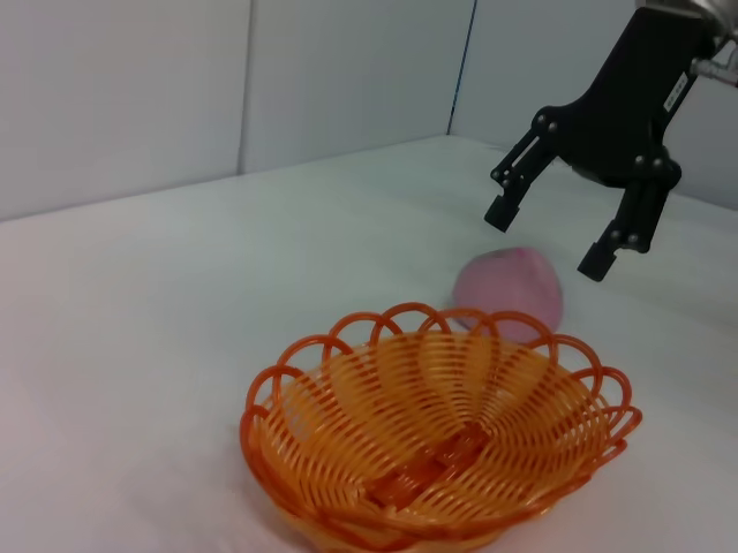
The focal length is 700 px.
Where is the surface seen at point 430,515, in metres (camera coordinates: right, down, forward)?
(0.025, 0.086, 0.257)

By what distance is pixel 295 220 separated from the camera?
52.3 centimetres

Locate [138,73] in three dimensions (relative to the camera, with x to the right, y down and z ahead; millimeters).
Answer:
(-151, -141, 482)

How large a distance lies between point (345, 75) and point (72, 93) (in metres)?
0.281

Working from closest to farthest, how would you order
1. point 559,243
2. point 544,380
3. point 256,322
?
point 544,380 < point 256,322 < point 559,243

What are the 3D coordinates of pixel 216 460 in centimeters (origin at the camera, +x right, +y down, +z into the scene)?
(-5.6, 7.0, 27.3)

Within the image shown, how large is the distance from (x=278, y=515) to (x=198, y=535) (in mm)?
28

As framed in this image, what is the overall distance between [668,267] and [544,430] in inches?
12.00

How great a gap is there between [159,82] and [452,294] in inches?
10.02

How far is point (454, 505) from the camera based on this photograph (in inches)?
10.34

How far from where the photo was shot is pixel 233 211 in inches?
20.57

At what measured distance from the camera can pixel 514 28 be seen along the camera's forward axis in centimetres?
80.2

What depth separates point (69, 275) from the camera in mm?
394

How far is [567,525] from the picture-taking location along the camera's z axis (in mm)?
268

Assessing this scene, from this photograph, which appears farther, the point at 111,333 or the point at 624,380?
the point at 111,333

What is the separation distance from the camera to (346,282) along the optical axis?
1.431 ft

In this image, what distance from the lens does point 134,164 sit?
0.510 meters

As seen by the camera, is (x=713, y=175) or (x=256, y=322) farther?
(x=713, y=175)

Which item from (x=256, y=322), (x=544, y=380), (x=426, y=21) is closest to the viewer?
(x=544, y=380)

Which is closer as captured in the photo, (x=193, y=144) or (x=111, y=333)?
(x=111, y=333)

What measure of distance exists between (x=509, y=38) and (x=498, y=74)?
0.041 metres

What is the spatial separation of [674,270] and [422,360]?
12.33 inches

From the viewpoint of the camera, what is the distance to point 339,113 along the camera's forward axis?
67.8 centimetres
